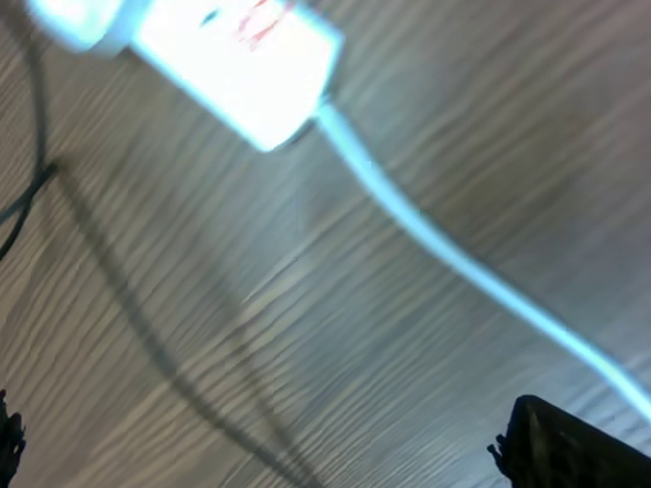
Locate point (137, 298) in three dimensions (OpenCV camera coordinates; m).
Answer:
(-0.122, 0.036, 0.310)

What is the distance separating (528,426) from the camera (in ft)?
0.31

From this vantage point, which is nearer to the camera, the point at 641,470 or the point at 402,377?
the point at 641,470

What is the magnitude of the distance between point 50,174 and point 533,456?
0.31m

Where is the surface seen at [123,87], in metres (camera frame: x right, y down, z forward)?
(-0.122, -0.095, 0.285)

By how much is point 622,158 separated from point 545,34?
72 mm

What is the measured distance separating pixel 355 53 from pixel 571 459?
22.9 cm

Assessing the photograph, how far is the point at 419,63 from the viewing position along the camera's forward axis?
0.26 meters

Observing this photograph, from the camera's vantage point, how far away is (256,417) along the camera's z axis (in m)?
0.31

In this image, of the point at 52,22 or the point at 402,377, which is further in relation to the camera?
the point at 402,377

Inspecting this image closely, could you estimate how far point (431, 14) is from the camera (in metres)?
0.26

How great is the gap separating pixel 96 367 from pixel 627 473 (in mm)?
326

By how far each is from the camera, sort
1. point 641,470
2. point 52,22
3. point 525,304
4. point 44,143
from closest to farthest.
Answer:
point 641,470, point 52,22, point 525,304, point 44,143

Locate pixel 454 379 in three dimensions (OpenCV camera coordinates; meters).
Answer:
(0.072, 0.077, 0.292)

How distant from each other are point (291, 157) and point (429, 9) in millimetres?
104

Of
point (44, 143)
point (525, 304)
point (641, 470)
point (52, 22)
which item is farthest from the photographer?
point (44, 143)

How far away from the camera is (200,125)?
11.17 inches

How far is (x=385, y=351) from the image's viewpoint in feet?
0.96

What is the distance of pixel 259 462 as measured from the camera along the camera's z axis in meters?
0.32

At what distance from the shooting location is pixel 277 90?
0.822ft

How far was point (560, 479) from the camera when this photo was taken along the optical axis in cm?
8.5

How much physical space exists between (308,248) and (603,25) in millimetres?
183

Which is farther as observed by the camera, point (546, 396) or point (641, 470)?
point (546, 396)
